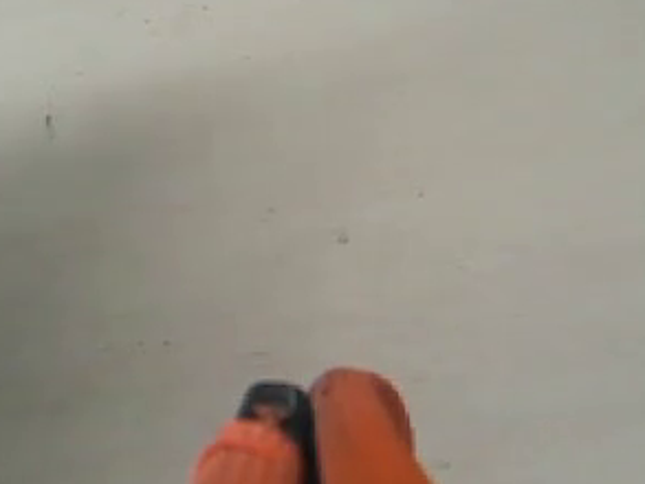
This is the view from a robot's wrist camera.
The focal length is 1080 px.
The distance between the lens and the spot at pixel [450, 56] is 50 cm.
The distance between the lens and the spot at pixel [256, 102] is 50 cm.
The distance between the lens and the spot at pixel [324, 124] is 48 cm.
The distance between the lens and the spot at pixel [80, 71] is 55 cm.
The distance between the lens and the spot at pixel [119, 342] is 39 cm.
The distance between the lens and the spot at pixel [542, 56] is 49 cm.
